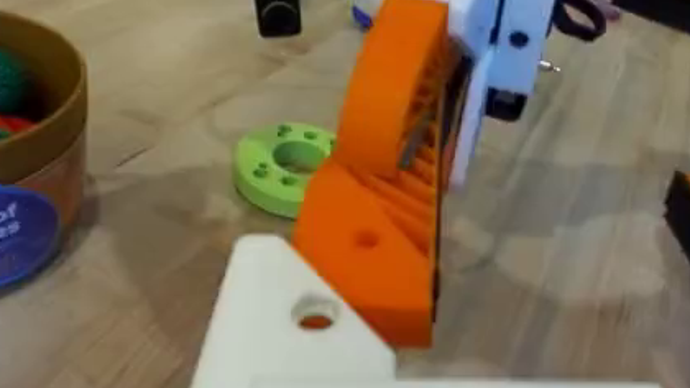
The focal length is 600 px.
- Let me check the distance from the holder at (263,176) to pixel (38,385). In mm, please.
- 176 mm
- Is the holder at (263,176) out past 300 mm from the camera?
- yes
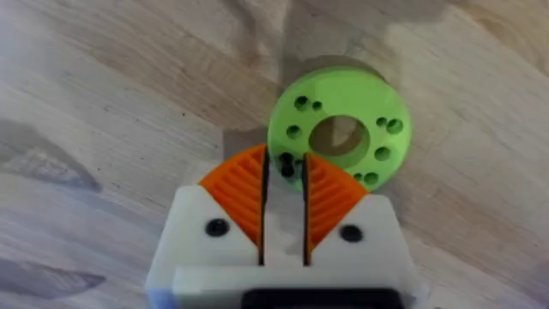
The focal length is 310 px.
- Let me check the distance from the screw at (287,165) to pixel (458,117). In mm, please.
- 117 mm
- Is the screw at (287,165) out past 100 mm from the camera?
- yes
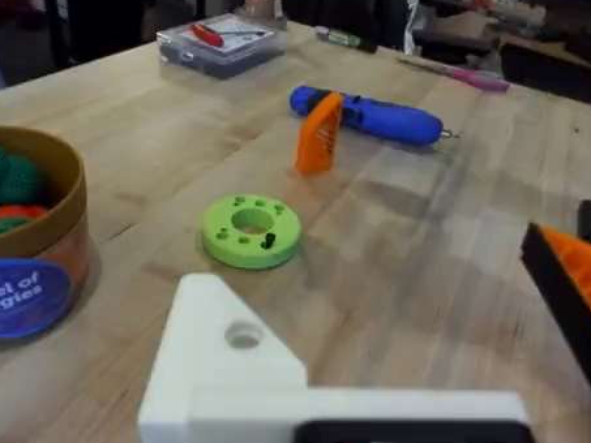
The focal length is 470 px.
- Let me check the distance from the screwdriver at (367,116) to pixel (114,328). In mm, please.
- 414 mm
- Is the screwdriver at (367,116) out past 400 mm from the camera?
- yes
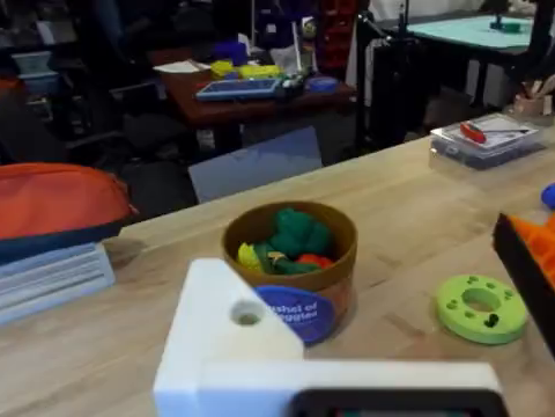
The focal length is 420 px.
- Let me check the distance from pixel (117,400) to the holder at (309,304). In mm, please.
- 192 mm
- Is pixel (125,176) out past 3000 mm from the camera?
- no
